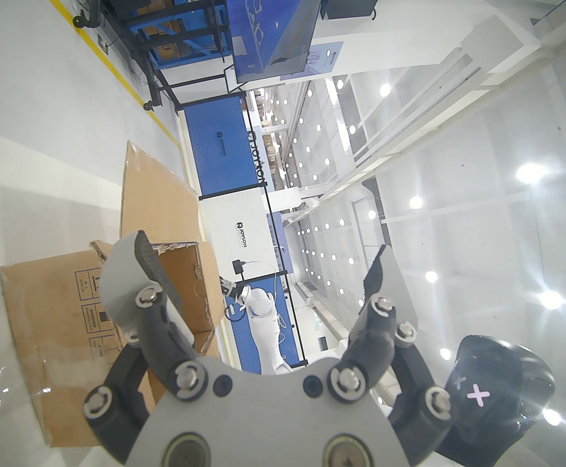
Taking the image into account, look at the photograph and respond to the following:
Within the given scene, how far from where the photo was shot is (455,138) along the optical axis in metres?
3.405

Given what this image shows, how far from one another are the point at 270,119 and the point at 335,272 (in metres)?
4.930

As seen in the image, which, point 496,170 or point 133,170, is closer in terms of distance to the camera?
point 133,170

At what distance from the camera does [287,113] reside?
599.6 cm

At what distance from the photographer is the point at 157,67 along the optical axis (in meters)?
2.378

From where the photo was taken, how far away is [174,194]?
14.31 inches

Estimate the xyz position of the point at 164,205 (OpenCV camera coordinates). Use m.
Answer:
(-0.164, -0.049, 0.324)

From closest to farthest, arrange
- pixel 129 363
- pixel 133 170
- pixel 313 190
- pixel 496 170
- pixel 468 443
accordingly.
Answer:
pixel 129 363 < pixel 133 170 < pixel 468 443 < pixel 496 170 < pixel 313 190

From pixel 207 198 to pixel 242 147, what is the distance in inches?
37.84

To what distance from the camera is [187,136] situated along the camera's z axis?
325.7 cm

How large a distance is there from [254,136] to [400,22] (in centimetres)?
234.0

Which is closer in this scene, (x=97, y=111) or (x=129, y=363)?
(x=129, y=363)

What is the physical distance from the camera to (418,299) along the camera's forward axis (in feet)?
14.004

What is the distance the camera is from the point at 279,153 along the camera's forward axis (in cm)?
641.5

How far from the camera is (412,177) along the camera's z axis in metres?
4.092

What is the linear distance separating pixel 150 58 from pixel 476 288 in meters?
5.622

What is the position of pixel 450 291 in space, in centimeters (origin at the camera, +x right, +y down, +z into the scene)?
(331.0, 98.7, 372.1)

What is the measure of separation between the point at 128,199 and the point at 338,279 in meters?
6.711

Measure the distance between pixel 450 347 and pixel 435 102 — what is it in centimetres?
439.3

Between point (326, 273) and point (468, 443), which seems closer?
point (468, 443)

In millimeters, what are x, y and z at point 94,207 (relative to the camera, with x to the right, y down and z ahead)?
(-346, -60, 402)

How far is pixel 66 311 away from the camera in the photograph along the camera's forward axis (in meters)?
0.218

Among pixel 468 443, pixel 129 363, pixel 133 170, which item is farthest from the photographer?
pixel 468 443
